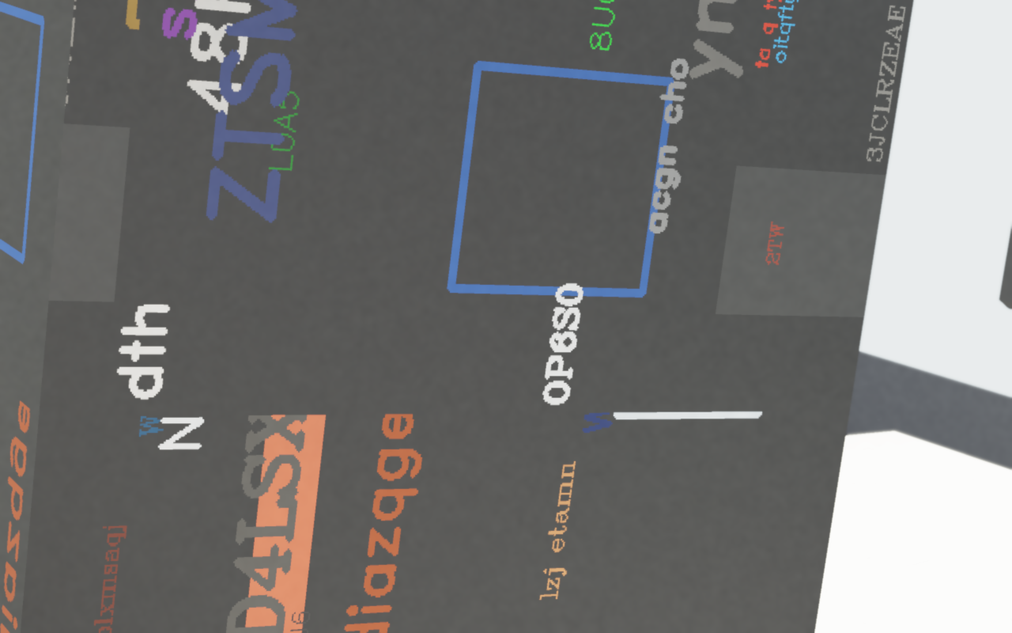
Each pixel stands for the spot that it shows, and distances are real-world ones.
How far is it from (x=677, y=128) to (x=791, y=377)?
58mm

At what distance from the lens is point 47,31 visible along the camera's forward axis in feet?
1.117

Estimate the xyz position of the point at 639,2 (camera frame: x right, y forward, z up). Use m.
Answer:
(0.023, 0.378, 0.055)

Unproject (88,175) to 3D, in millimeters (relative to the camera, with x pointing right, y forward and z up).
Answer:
(-66, 336, 22)

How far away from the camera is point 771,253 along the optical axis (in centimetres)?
40.4

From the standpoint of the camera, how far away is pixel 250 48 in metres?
0.345

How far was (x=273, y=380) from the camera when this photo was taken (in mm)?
360

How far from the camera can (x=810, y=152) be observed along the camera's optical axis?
40.3cm

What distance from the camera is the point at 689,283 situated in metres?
0.397

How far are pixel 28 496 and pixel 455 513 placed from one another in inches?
3.06

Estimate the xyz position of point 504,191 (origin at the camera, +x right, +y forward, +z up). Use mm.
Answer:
(0, 373, 22)

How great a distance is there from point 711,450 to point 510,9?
0.316 feet

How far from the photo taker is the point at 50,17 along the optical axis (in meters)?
0.339

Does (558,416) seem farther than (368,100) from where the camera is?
Yes

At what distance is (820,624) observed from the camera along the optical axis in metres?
0.561

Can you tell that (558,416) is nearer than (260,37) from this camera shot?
No

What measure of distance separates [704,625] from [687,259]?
74mm

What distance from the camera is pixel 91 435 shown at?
346mm

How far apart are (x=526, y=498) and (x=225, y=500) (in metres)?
0.059

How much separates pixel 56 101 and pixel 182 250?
31 millimetres
